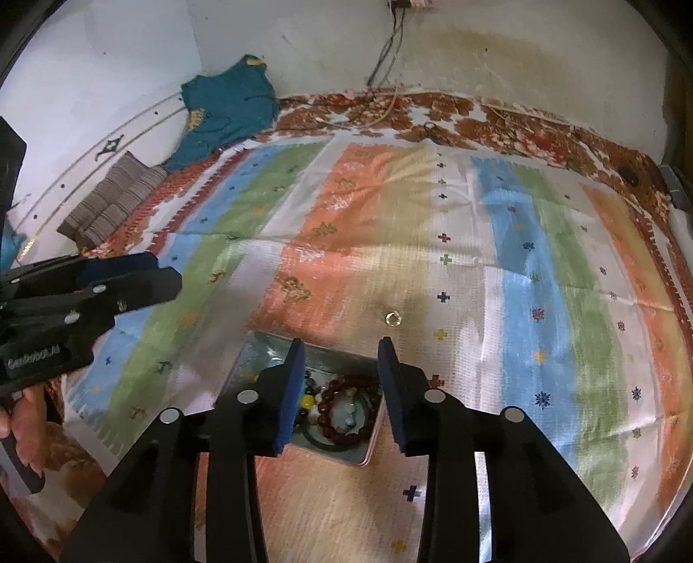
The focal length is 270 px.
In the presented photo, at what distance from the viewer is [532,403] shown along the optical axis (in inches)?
8.52

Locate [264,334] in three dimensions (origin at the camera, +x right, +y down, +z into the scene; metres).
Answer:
(-0.076, 0.048, 0.240)

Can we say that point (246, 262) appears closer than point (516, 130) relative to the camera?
Yes

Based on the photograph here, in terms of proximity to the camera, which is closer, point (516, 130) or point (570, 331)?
point (570, 331)

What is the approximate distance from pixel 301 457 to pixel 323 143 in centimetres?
67.7

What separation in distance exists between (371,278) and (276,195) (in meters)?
0.279

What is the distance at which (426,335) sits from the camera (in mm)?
287

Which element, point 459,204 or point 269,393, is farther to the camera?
point 459,204

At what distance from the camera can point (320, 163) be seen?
55.5 cm

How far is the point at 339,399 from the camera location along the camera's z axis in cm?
24.8

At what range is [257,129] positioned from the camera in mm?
757

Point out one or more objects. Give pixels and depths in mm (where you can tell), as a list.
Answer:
- open metal jewelry box [256, 350]: 251 mm
- striped cushion [112, 195]
- teal garment [225, 108]: 754 mm
- small gold ring [393, 319]
- bedspread [519, 260]: 328 mm

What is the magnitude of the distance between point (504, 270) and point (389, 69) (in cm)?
85.6

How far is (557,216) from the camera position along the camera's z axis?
0.395 m

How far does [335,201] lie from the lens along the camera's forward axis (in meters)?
0.461

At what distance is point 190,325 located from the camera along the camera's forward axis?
12.56 inches

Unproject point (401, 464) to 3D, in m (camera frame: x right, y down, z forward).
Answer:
(0.050, 0.164, 0.198)

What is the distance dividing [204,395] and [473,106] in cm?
100.4
